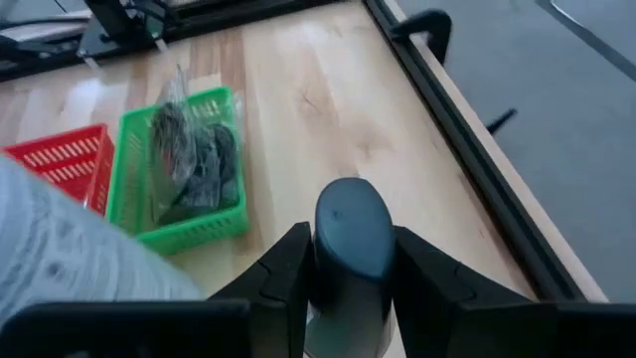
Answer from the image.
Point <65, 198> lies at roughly 15.4 cm from the camera.
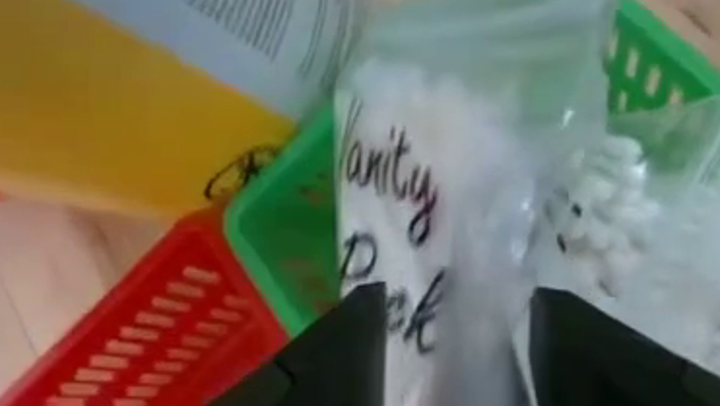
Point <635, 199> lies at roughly 12.2 cm from the camera.
